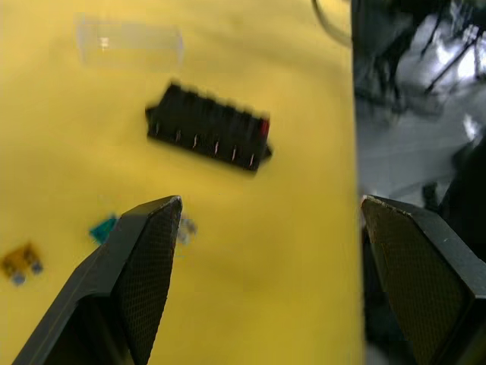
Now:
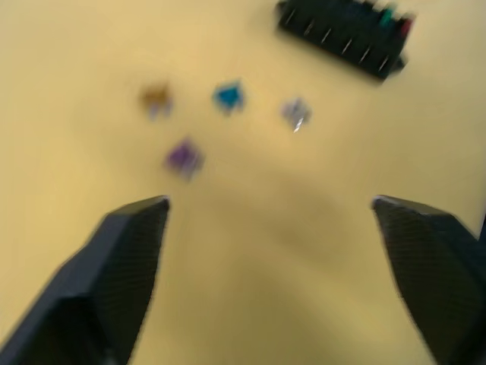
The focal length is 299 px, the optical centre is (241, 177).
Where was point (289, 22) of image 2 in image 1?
[158, 133]
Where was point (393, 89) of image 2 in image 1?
[266, 174]
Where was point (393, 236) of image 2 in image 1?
on the gripper
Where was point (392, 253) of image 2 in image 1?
on the gripper
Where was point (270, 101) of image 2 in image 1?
hidden
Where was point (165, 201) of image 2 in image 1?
on the gripper
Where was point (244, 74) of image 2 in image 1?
[122, 193]
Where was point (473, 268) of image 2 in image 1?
on the gripper
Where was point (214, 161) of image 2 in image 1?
hidden
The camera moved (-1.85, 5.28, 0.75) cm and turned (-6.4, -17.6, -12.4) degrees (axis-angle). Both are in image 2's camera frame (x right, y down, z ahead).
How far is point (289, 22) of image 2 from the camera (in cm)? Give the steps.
Same point in image 1: (158, 133)
Lens distortion: small
Corrected for the turn = (158, 133) rotated by (6.4, 17.6, 12.4) degrees = (265, 93)
Disparity in y = 93 − 22 = 71 px
Pixels from centre = 93 − 177 = -84 px
Depth = (focal length × move down − pixels from centre × move ahead) ÷ disparity = (299 × 5.28 − (-84) × 0.75) ÷ 71 = (1578.72 − (-63)) ÷ 71 = 1641.72 ÷ 71 = 23.1 cm
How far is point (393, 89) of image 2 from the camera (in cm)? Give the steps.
Same point in image 1: (266, 174)
Lens distortion: small
Corrected for the turn = (266, 174) rotated by (6.4, 17.6, 12.4) degrees = (368, 155)
Disparity in y = 155 − 89 = 66 px
Pixels from centre = 155 − 177 = -22 px
Depth = (focal length × move down − pixels from centre × move ahead) ÷ disparity = (299 × 5.28 − (-22) × 0.75) ÷ 66 = (1578.72 − (-16.5)) ÷ 66 = 1595.22 ÷ 66 = 24.2 cm
